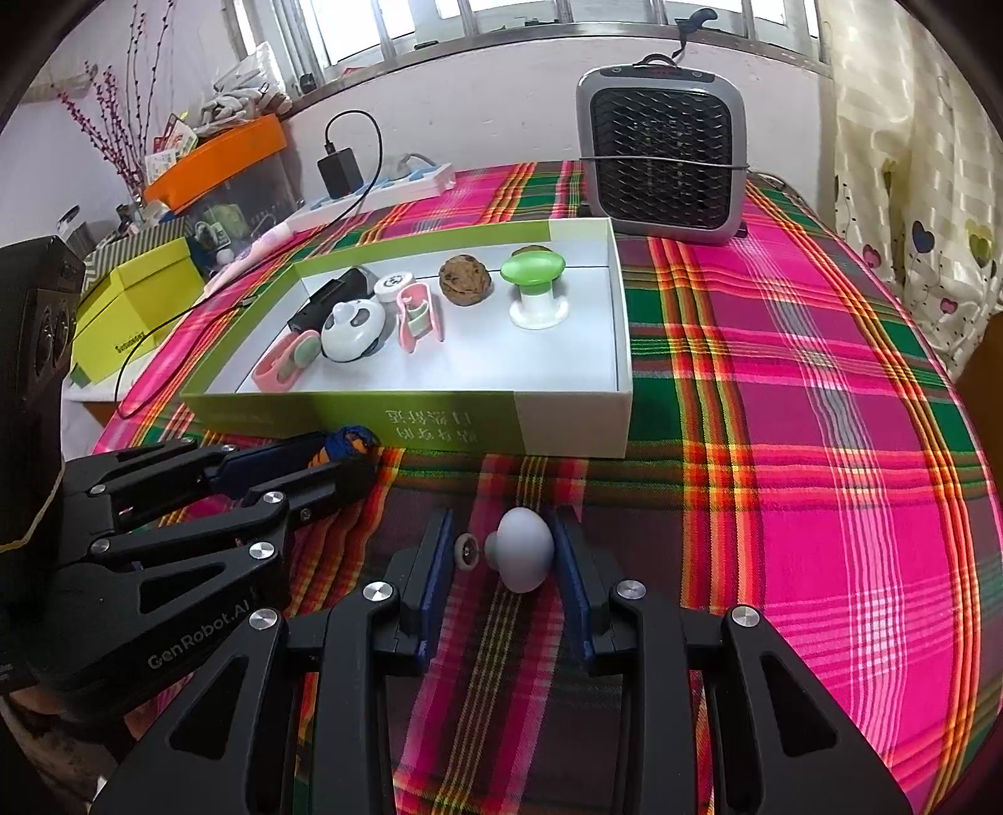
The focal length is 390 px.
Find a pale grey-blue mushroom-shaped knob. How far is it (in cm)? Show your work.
Position in the image: (521, 549)
Edges: (495, 569), (549, 530)
Apparent size = √((549 − 495)² + (569 − 530)²) = 67 px
Real size ≈ 1.9 cm
Distance from the camera = focal length × real size / apparent size = 390 × 1.9 / 67 = 11.1 cm
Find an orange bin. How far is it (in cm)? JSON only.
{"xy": [220, 157], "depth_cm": 36.4}
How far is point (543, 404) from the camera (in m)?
0.124
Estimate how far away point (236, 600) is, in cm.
6.8
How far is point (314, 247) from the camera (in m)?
0.383
